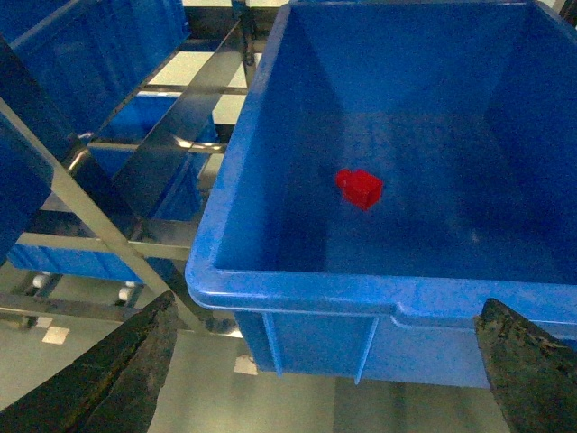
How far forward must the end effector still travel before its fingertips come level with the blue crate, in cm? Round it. 7 cm
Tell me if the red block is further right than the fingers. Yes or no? Yes
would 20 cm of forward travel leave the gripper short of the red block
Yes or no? Yes
